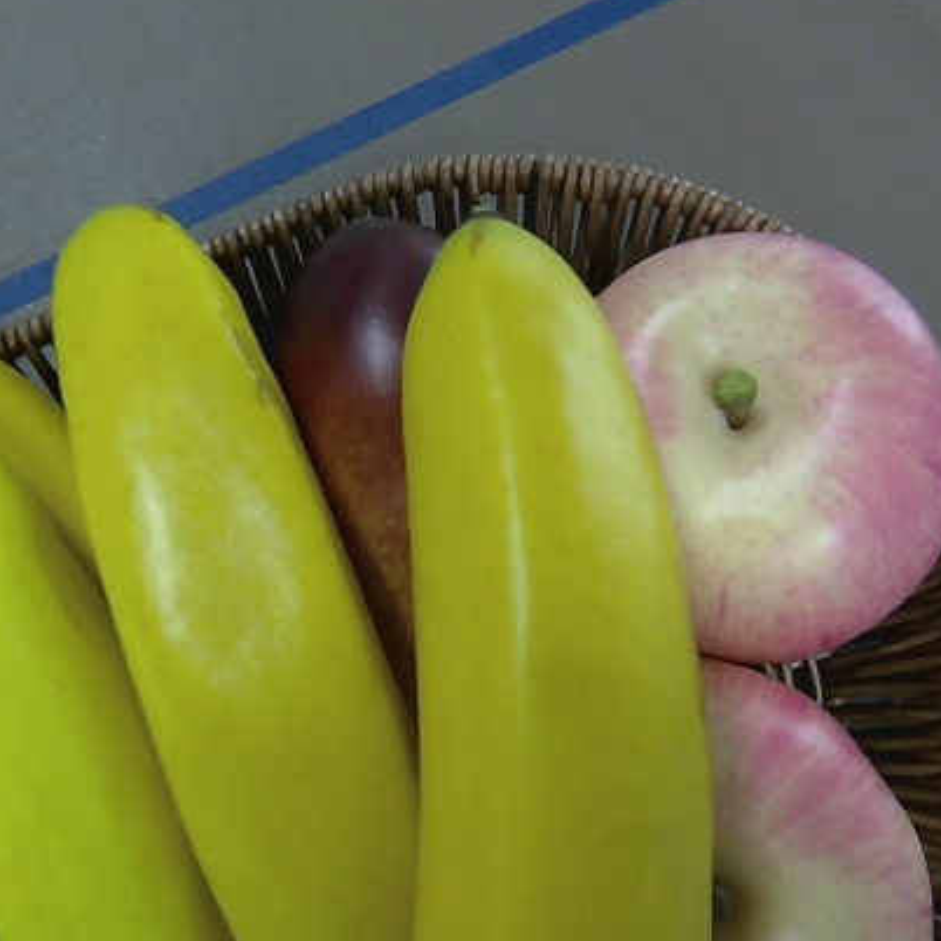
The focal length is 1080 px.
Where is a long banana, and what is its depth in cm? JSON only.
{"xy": [565, 878], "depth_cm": 13.6}
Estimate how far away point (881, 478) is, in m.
0.186
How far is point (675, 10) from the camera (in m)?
0.312
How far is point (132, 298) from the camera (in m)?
0.194
